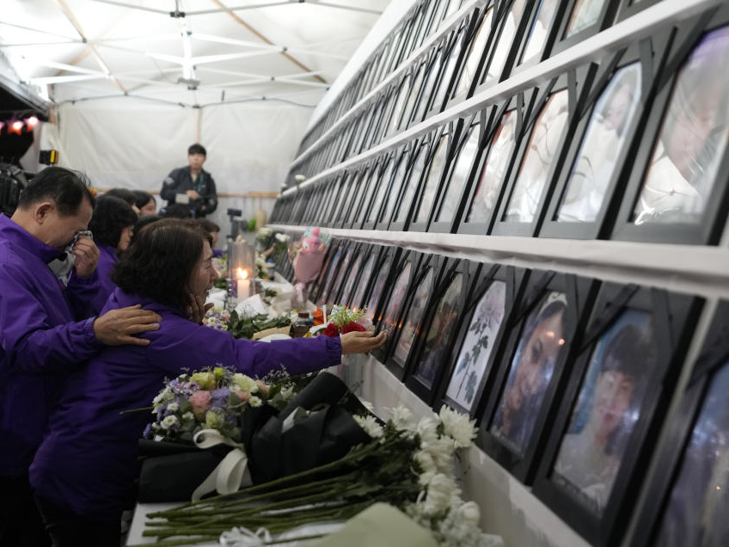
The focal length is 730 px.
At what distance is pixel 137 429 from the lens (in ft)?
7.87

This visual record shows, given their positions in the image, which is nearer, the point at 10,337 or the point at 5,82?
the point at 10,337

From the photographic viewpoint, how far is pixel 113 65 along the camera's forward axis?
36.4 feet

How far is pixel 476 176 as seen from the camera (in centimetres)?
236

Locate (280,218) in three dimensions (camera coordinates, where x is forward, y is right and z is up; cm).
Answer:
(981, -113, 74)

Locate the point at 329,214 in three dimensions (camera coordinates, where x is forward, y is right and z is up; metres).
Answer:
(5.29, -0.25, 0.43)

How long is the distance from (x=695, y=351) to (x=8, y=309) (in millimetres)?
2262

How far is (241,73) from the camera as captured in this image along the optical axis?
10940 mm

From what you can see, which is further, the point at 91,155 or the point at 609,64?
the point at 91,155

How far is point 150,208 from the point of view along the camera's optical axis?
640 centimetres

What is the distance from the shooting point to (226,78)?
39.6 ft

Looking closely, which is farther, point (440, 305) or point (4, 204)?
point (4, 204)

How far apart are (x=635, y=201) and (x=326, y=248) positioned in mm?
3259

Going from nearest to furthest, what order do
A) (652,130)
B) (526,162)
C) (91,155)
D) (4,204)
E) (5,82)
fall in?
(652,130), (526,162), (4,204), (5,82), (91,155)

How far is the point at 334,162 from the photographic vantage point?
607 centimetres

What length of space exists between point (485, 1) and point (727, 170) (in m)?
1.77

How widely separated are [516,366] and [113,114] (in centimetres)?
1166

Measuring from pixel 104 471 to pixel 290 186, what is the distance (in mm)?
8018

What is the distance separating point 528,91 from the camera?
2072mm

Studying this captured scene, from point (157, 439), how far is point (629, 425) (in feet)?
4.19

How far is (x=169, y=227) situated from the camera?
98.0 inches

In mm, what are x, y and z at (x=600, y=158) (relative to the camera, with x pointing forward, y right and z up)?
(1612, 519, 253)

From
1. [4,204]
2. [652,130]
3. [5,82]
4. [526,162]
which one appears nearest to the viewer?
[652,130]
